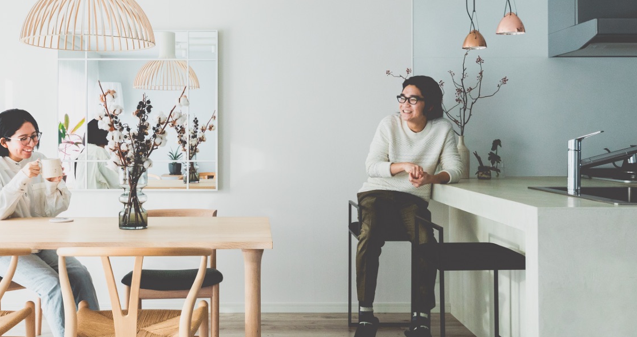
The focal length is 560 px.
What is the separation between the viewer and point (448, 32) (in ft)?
12.4

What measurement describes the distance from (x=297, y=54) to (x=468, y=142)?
4.14 feet

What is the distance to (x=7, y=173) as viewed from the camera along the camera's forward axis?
2573 mm

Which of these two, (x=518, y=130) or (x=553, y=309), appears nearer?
(x=553, y=309)

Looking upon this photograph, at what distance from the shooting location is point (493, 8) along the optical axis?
3792 mm

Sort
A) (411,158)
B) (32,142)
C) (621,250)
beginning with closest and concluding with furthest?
1. (621,250)
2. (32,142)
3. (411,158)

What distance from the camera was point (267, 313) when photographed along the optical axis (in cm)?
366

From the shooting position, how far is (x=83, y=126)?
11.7 ft

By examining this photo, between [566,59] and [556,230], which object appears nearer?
[556,230]

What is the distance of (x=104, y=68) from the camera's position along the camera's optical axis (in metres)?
3.54

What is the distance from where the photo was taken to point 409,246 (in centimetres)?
380

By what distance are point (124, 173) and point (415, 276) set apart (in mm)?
1566

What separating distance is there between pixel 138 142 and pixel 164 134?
0.11 metres

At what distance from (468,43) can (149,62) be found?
1946 millimetres

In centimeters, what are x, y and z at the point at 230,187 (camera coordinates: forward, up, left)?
(369, -13, 59)

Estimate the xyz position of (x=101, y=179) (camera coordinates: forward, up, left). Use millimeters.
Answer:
(3603, -75, 1430)

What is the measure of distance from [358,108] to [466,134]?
723 mm

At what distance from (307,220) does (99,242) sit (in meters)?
1.92

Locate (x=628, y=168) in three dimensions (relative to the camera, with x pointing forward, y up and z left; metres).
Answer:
(3.66, 0.00, -1.91)

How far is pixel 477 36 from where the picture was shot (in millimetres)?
3087

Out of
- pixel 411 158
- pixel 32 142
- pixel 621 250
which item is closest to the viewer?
pixel 621 250

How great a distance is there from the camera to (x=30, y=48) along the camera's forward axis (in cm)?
354
